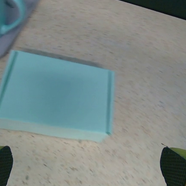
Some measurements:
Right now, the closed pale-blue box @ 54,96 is 14.1cm from the gripper tips.
